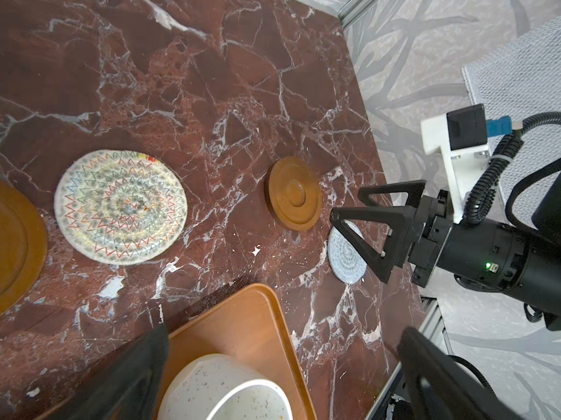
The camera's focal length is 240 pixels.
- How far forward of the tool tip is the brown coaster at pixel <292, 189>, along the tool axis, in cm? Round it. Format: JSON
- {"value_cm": 28}
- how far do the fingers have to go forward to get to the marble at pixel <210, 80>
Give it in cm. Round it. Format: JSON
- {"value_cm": 30}
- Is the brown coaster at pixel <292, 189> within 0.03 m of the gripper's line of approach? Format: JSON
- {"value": false}
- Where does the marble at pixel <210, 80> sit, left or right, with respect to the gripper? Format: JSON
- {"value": "left"}
